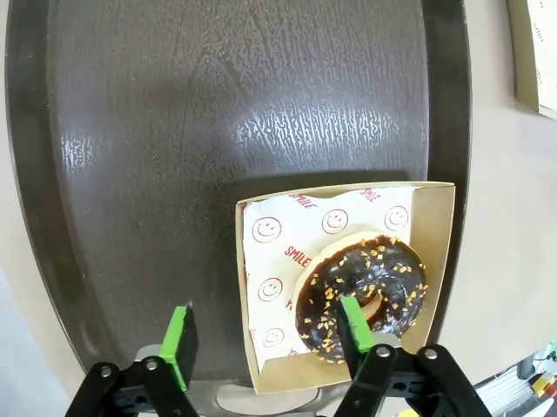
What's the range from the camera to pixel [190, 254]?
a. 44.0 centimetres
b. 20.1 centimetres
b.
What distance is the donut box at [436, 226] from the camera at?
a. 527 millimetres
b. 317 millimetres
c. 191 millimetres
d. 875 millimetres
c.
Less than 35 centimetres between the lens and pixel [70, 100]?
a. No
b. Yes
b.
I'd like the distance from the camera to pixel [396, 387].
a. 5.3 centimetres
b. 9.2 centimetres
b.
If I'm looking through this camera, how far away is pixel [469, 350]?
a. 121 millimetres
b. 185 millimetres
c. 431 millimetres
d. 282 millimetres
d.
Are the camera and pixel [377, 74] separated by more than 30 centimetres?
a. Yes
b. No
b.
